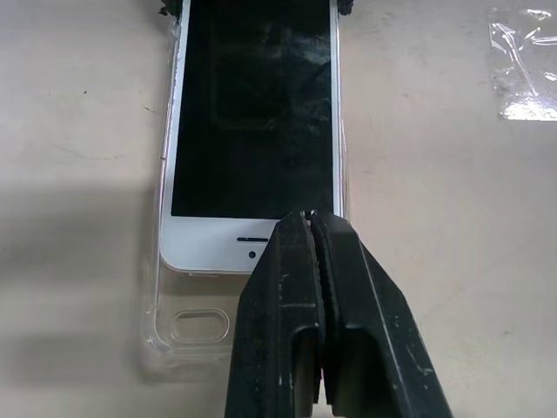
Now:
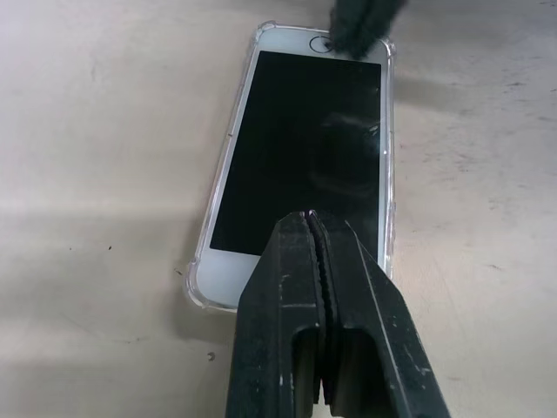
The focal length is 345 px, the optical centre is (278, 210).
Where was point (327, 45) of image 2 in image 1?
out of view
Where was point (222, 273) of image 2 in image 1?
moved
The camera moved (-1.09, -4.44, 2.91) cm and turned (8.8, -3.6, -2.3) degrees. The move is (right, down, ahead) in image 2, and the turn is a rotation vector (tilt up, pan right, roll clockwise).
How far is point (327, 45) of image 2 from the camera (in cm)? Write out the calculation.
Same point in image 1: out of view, so can't triangulate
Estimated depth ~ 13.5 cm
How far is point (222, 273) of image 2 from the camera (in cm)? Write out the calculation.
Same point in image 1: it moved, so can't triangulate
Estimated depth ~ 9.6 cm
